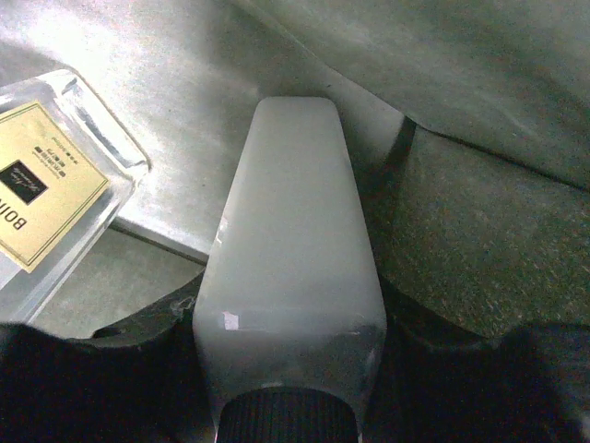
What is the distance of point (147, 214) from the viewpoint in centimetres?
25.3

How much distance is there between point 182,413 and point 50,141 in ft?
0.475

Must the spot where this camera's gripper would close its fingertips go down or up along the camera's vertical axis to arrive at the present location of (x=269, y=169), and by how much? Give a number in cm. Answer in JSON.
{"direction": "up", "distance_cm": 3.5}

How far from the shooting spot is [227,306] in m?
0.076

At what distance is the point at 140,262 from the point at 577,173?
0.222 meters

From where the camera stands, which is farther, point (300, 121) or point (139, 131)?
point (139, 131)

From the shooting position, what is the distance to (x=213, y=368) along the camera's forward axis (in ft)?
0.257

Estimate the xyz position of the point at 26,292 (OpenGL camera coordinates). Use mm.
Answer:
(-95, -24, -126)

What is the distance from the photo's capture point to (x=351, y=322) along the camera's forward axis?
0.075m

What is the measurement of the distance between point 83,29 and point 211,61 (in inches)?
2.75

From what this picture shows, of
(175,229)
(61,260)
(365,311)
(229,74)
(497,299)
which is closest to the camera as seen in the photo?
(365,311)

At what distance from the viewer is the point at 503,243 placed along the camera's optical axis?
4.74 inches

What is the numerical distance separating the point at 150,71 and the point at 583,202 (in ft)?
0.690

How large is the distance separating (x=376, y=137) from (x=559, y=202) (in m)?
0.129

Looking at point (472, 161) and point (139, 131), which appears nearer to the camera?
point (472, 161)

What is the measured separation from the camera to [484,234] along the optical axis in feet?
0.424

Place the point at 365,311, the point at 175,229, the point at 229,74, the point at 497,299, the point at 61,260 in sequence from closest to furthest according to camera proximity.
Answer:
the point at 365,311 < the point at 497,299 < the point at 61,260 < the point at 229,74 < the point at 175,229

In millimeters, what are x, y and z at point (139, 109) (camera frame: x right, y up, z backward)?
(-94, 68, -216)

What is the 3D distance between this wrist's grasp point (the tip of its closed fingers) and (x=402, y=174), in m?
0.100

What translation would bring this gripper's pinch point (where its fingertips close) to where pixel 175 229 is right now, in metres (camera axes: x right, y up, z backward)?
(-0.083, 0.012, -0.108)

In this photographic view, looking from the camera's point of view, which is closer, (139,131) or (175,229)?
(139,131)

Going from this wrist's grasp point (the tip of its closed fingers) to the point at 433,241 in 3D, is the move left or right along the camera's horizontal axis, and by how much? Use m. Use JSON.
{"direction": "right", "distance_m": 0.062}

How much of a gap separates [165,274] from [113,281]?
3.2 cm

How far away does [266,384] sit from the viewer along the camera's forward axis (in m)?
0.080

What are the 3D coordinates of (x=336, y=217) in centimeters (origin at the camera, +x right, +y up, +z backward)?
(1.2, 0.2, -10.3)

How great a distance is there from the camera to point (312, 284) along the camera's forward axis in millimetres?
81

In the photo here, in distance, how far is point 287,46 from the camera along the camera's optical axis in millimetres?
197
